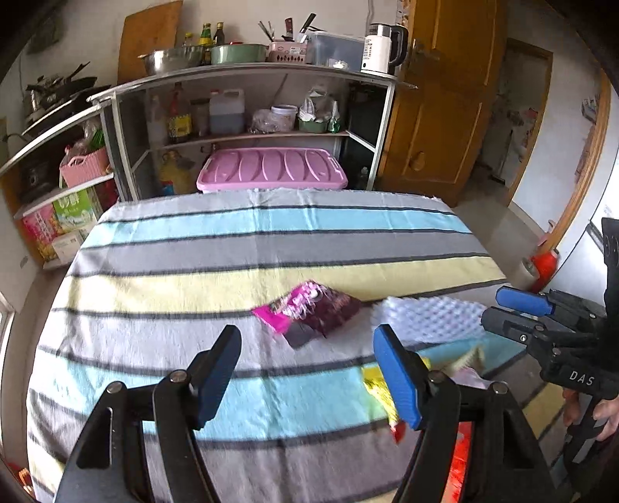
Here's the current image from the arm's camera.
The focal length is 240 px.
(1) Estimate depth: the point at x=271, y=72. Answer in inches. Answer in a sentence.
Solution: From the lens, the point at x=271, y=72 is about 25.1 in away.
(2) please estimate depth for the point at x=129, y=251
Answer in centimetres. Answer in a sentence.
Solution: The z-distance from the camera to the point at x=129, y=251 is 21.9 cm.
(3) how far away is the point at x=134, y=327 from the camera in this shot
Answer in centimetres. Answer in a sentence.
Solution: From the lens, the point at x=134, y=327 is about 16.0 cm away.
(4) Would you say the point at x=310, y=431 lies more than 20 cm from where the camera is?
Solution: no
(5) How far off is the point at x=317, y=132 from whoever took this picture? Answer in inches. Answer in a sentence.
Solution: Measured from the camera, the point at x=317, y=132 is 39.7 in away.
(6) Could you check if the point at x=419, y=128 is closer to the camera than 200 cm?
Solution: yes
